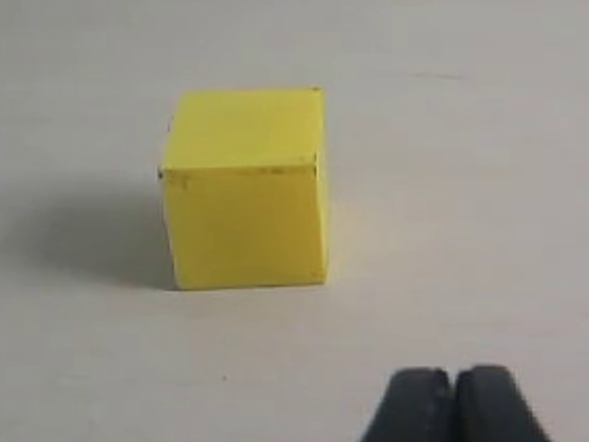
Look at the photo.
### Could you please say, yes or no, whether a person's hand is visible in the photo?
No, no hand is visible.

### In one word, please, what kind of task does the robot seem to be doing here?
Manipulation

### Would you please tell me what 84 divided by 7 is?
It is 12.

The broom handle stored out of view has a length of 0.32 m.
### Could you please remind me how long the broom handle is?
The broom handle is 0.32 m long.

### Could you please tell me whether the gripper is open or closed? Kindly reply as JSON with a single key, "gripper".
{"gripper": "closed"}

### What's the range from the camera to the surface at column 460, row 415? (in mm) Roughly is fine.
102mm

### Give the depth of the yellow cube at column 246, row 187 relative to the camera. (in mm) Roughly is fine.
379mm

